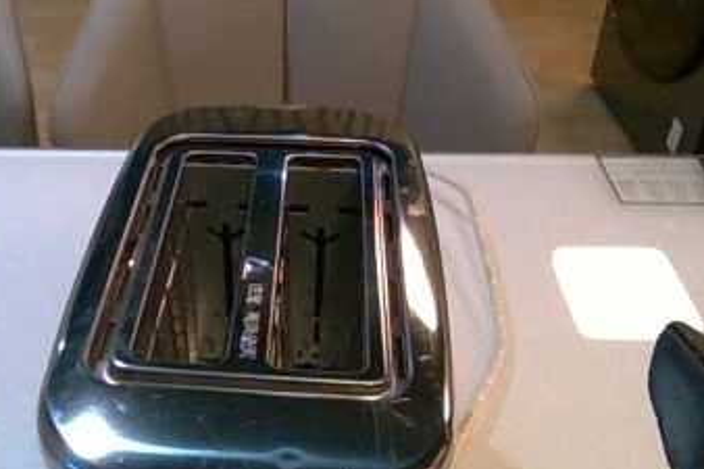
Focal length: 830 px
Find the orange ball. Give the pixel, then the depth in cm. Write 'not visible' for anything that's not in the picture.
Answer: not visible
is there a toaster here
Answer yes or no.
Answer: Yes
